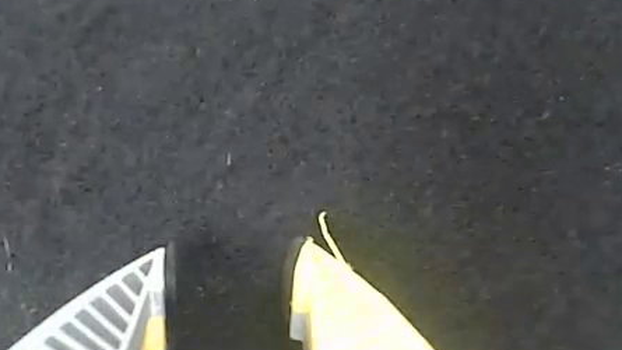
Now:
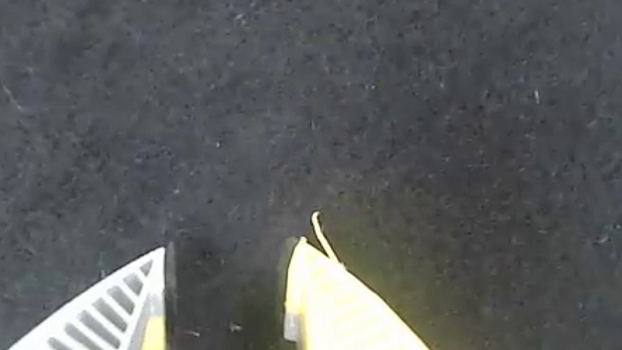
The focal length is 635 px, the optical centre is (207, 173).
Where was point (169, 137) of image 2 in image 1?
[48, 91]
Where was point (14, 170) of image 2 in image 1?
out of view
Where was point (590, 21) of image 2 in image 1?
out of view
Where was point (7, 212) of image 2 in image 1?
out of view
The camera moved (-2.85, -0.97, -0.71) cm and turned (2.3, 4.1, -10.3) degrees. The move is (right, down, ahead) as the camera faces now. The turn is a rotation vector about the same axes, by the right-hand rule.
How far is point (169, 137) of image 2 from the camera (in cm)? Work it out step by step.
In image 1: (48, 91)
Lens distortion: small
With the camera's turn undone = (48, 91) rotated by (-2.3, -4.1, 10.3) degrees = (15, 84)
Parallax in x = 15 - 169 = -154 px
Pixels from centre = 15 - 207 = -192 px
Depth = (focal length · move right - pixels from centre · move ahead) / parallax = (635 · (-2.85) - (-192) · (-0.71)) / (-154) = (-1809.75 - 136.32) / (-154) = -1946.07 / (-154) = 12.6 cm
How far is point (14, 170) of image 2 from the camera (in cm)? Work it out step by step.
In image 1: out of view, so can't triangulate
Depth ≈ 12.3 cm
